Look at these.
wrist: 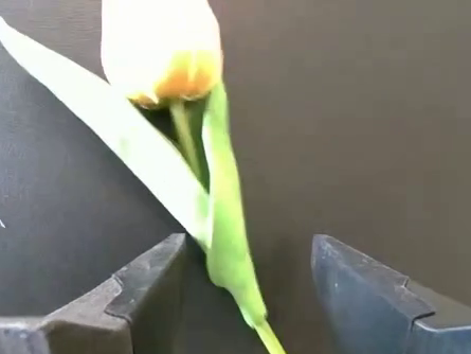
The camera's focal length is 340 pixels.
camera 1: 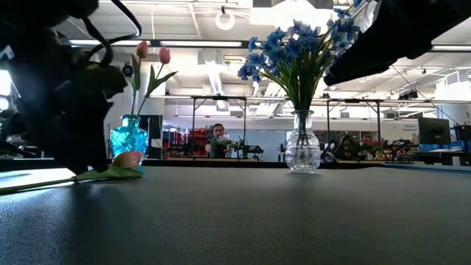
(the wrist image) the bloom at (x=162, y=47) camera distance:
93 mm
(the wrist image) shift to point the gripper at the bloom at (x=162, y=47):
left by 27 mm, up by 61 mm
